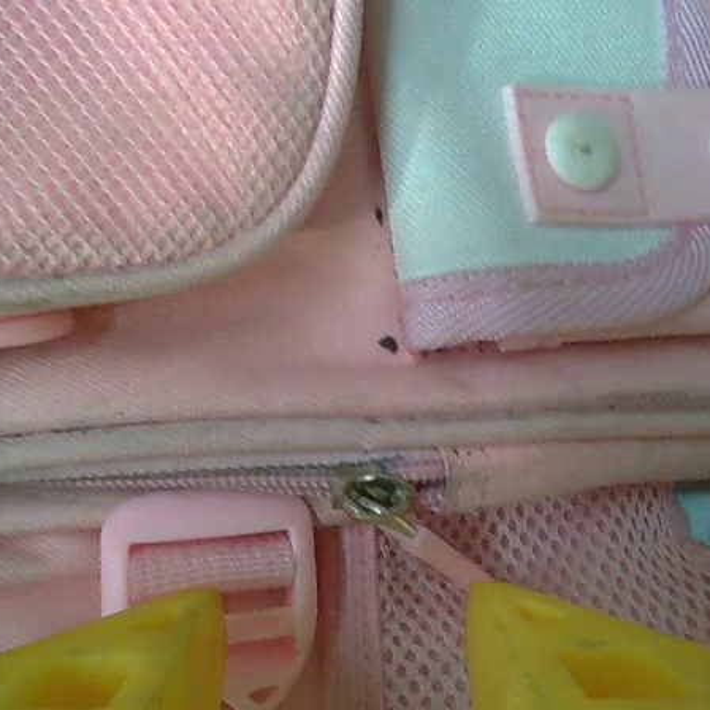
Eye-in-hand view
Q1. Held up as a printed transparency and seen from its reverse side, which side of the pink buckle at [240, 545] would the pink strap at [669, 181] be on, right or left?
(A) right
(B) left
A1. B

Q2. Which side of the frame, left or right, is free of the pink strap at [669, 181]?
(A) right
(B) left
A2. B

Q3. If pixel rows were numbered from the bottom of the photo upward, which of the pink strap at [669, 181] or the pink buckle at [240, 545] would sit on a lower-numbered row?
(A) the pink buckle
(B) the pink strap
A3. A

